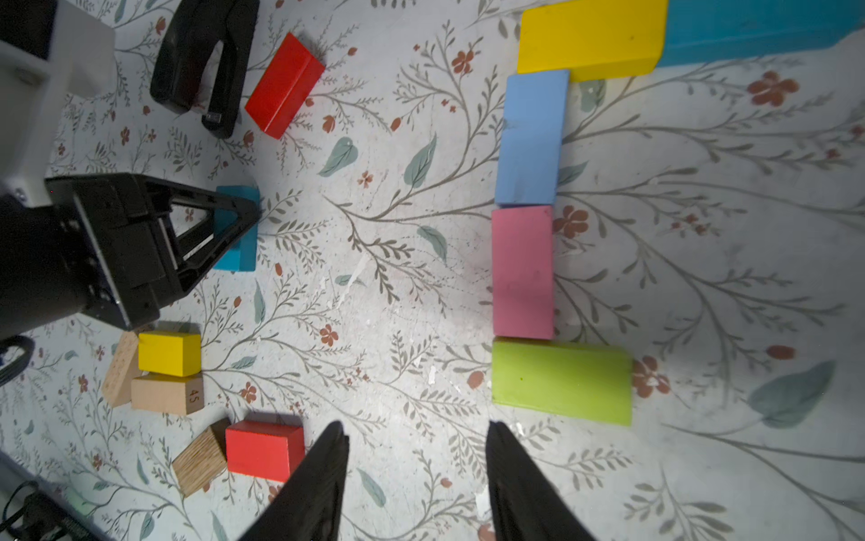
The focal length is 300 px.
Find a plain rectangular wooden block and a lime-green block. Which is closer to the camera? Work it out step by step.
Plain rectangular wooden block: pixel (163, 393), depth ≈ 25.0 cm
Lime-green block: pixel (572, 380), depth ≈ 14.1 cm
Compare the depths: 14.1 < 25.0
Closer to the camera: lime-green block
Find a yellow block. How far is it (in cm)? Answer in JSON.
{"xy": [599, 38], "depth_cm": 14.0}
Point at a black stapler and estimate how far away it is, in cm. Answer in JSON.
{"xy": [208, 21], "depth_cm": 21.3}
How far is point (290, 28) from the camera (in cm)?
22.6
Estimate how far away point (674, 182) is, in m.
0.140
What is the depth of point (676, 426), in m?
0.138
